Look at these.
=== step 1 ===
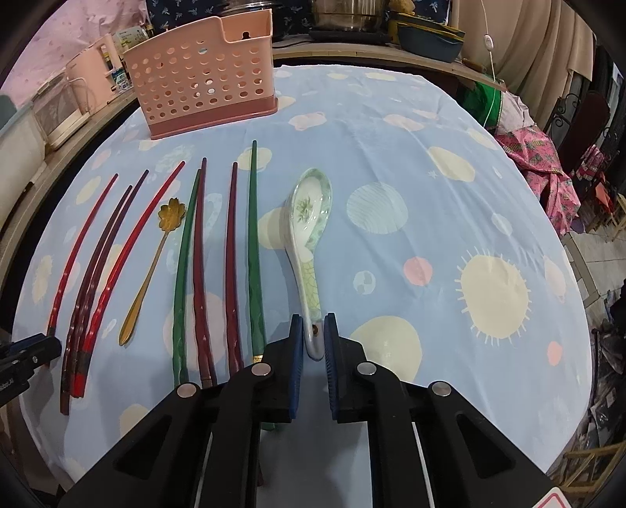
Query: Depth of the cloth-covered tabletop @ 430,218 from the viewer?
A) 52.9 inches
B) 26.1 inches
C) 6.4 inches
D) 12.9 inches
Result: C
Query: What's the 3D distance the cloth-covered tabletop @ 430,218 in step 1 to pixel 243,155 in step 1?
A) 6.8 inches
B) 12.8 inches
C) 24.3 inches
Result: A
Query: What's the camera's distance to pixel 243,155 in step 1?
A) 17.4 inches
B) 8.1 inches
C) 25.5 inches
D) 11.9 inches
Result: B
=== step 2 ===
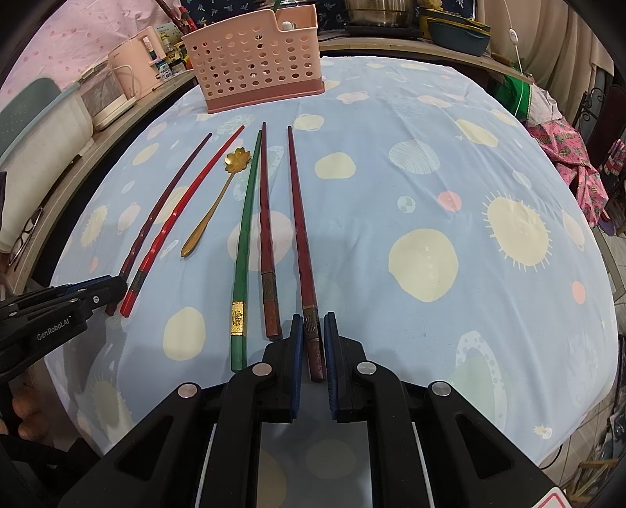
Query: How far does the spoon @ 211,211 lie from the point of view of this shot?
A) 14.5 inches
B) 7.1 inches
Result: B
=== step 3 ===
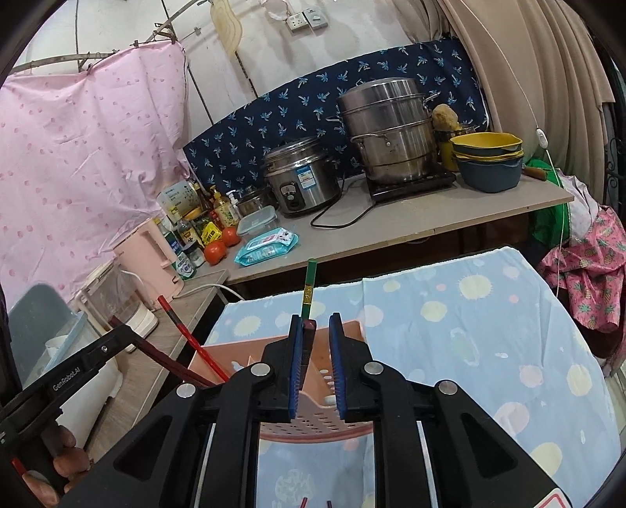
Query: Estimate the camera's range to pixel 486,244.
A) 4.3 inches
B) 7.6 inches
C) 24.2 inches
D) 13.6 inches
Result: C
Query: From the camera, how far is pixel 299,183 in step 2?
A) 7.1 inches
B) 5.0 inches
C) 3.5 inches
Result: A
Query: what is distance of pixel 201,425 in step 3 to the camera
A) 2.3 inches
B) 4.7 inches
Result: A
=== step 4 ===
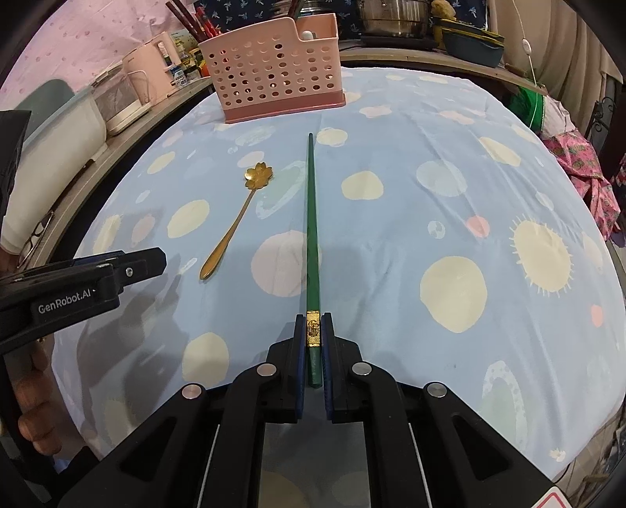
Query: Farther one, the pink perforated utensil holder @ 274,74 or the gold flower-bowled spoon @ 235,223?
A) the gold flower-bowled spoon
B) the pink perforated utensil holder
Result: B
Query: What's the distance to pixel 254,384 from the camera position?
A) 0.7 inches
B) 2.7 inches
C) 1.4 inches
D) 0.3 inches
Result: B
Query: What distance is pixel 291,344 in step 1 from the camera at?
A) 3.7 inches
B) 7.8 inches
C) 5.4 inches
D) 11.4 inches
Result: A
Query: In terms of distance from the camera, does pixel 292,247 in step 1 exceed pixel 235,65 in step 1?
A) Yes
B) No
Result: B
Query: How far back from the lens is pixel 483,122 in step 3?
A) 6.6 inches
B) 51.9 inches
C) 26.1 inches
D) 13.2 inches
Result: C
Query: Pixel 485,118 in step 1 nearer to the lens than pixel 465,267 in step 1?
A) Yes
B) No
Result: B
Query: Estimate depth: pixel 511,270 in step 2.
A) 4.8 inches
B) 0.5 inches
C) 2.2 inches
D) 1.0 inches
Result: A
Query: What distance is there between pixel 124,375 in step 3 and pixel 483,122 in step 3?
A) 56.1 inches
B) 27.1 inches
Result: A
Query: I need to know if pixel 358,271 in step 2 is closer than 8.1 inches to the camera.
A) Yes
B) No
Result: A
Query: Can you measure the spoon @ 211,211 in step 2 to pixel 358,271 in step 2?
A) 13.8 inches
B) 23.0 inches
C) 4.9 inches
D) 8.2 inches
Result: C
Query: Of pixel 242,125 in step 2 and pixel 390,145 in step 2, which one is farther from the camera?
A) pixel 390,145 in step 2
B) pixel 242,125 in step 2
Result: B
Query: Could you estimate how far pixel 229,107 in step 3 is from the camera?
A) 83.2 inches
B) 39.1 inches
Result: B
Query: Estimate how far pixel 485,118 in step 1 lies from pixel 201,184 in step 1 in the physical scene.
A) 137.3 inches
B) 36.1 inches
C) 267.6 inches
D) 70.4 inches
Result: B
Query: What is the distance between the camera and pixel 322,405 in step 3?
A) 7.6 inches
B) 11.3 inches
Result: A
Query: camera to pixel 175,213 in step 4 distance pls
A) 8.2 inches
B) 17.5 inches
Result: A
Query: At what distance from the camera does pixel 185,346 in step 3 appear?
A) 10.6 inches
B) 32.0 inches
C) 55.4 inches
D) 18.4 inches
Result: D
